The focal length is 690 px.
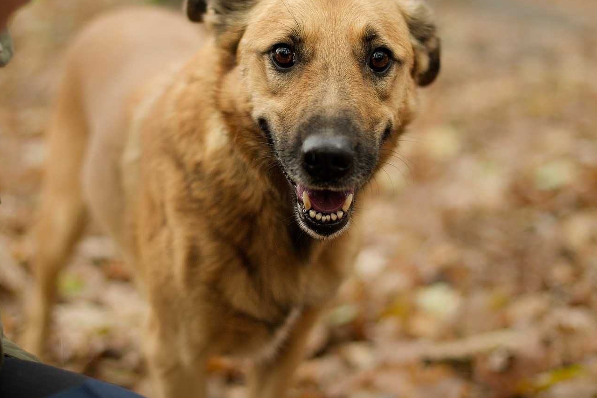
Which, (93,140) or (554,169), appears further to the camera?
(554,169)

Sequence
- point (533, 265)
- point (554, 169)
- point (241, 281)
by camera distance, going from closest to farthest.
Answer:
point (241, 281), point (533, 265), point (554, 169)

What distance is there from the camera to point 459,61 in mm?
6598

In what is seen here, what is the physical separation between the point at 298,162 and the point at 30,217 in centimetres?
289

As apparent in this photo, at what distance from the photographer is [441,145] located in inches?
203

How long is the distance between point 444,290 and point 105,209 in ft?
5.85

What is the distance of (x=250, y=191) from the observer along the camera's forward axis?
227 cm

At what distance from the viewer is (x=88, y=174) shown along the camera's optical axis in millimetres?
3167

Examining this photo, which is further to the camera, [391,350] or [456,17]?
[456,17]

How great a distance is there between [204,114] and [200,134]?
0.07 metres

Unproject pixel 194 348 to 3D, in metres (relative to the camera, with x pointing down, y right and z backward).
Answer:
(0.51, -0.36, -2.37)

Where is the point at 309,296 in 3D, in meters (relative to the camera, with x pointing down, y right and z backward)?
(0.33, 0.04, -2.40)

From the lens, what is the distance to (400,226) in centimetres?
433

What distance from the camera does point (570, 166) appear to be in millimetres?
4711

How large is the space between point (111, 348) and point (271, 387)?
3.67ft

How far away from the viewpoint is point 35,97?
5943 millimetres

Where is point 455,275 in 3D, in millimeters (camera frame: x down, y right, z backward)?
(408, 839, -3759)

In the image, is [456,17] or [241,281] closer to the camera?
[241,281]

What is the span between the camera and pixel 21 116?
561 centimetres

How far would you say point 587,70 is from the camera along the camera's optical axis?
6.44 meters

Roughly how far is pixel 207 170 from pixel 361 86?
1.89ft

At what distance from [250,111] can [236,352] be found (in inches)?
34.2

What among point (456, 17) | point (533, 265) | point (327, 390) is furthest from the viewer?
point (456, 17)
